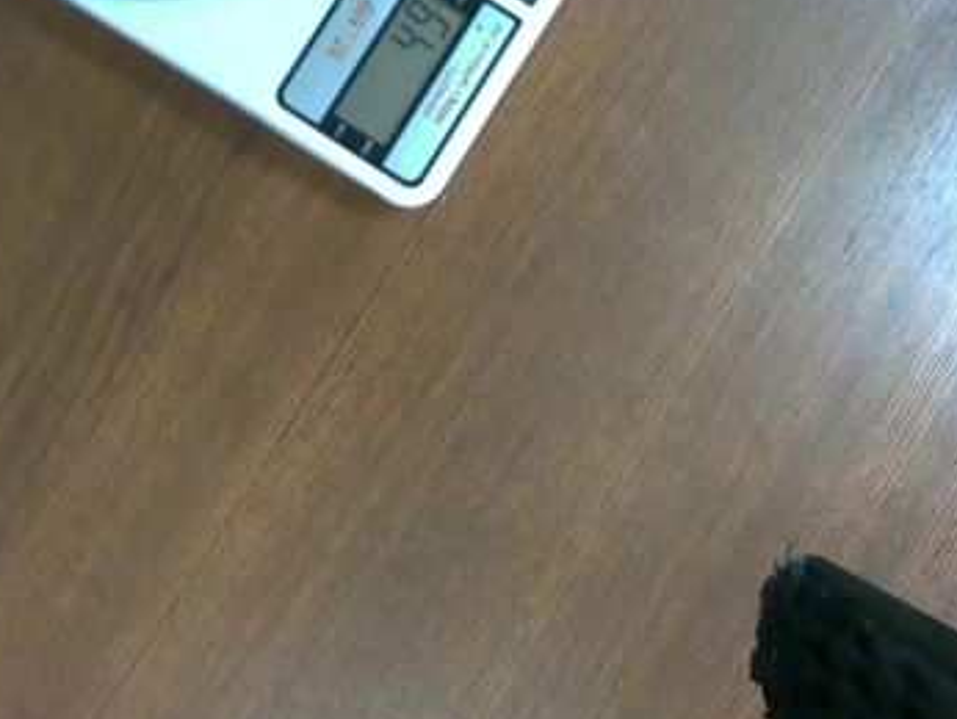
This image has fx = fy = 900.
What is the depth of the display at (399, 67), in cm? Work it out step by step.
Real size ≈ 5.1 cm
Edge pixels: (359, 132), (441, 1)
Size in pixels = √((441 − 359)² + (132 − 1)²) = 155 px
Depth = focal length × real size / size in pixels = 900 × 5.1 / 155 = 29.6 cm
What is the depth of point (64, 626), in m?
0.302
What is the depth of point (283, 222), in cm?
31.1
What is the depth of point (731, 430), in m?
0.300
